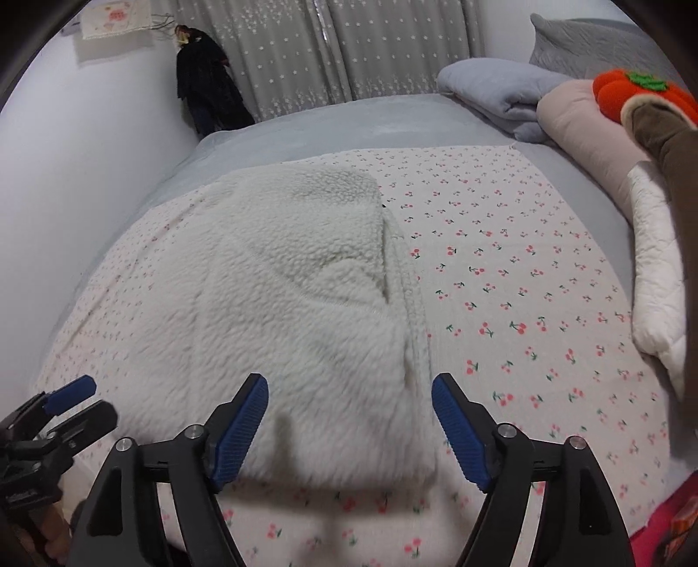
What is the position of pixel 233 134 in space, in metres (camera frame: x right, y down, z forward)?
(-0.589, -0.857, 1.072)

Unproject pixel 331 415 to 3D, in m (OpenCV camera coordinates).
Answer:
(-0.009, 0.053, 0.119)

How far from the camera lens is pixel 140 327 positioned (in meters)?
0.159

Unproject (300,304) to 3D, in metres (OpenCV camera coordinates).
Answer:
(-0.029, 0.000, 0.158)

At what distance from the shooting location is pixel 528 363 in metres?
0.199

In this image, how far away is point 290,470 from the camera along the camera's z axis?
112 mm

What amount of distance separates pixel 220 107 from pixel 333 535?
8.019 ft

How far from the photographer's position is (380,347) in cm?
12.3

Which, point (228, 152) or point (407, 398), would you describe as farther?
point (228, 152)

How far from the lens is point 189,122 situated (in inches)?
65.58

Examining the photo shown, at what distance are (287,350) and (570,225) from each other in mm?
424

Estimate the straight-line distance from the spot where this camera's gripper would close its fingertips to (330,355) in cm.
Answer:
1.6

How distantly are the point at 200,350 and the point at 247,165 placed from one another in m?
0.687

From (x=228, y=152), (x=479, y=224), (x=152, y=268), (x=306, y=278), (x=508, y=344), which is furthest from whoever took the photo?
(x=228, y=152)

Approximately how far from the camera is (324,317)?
0.147 meters

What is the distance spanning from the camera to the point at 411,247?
0.306m

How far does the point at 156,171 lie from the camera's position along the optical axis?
1427 millimetres

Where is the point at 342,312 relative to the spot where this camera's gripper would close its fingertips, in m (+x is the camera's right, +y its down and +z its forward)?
(-0.005, -0.032, 0.016)

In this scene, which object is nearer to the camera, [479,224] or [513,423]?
[513,423]

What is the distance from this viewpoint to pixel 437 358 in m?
0.215

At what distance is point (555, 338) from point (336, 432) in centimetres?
23.0

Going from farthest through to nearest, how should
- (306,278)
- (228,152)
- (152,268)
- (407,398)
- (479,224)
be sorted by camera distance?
(228,152)
(152,268)
(479,224)
(306,278)
(407,398)

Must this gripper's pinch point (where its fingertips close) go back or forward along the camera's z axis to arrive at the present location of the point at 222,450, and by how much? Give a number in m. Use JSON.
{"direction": "back", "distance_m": 0.065}

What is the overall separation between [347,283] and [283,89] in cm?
234.2

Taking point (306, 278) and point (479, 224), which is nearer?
point (306, 278)

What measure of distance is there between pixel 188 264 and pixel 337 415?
0.544 feet

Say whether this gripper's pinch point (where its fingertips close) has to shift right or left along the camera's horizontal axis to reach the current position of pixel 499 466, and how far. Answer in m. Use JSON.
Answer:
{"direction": "right", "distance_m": 0.041}
